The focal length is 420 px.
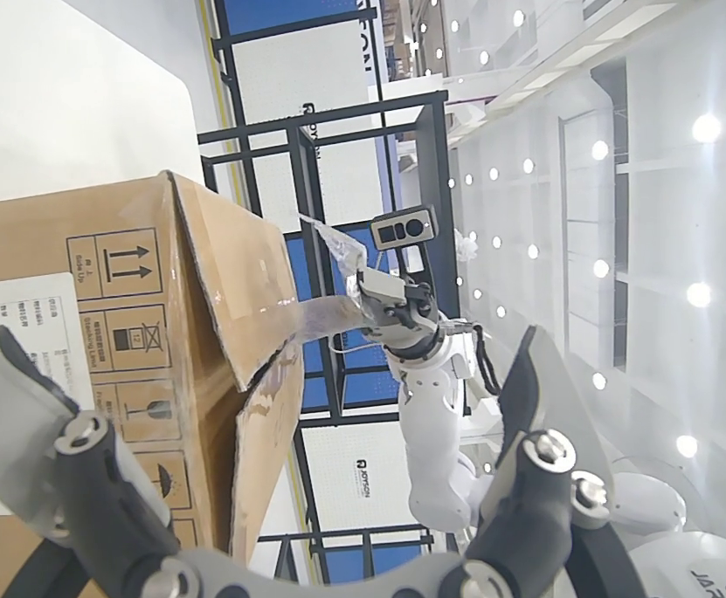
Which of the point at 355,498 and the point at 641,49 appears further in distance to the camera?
the point at 641,49

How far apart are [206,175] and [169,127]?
0.739 meters

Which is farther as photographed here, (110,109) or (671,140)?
(671,140)

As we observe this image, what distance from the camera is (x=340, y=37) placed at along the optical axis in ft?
9.456

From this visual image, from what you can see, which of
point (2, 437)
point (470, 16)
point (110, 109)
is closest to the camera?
point (2, 437)

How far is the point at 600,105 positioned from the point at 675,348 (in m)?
2.556

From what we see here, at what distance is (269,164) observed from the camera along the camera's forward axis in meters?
2.991

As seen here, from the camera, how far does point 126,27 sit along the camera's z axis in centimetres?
168.8

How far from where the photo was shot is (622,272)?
469.2 centimetres

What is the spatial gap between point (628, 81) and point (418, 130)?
170.19 inches

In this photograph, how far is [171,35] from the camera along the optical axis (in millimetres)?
2157

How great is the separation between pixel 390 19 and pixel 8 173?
19.262 ft

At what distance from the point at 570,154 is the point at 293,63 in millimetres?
3452

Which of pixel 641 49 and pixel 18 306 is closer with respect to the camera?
pixel 18 306

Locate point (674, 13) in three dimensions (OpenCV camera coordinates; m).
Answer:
(2.717, -2.481, 3.714)

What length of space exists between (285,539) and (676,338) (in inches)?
170.15

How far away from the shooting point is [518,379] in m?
0.111

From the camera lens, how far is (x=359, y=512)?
3.517m

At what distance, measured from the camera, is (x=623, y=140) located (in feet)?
14.583

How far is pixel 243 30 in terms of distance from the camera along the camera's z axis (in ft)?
9.314

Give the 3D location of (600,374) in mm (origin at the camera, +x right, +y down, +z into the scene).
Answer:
(2770, 878, 5051)

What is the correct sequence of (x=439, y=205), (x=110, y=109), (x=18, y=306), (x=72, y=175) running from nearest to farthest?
1. (x=18, y=306)
2. (x=72, y=175)
3. (x=110, y=109)
4. (x=439, y=205)

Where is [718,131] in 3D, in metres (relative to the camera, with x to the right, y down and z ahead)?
(2.989, -1.409, 3.640)
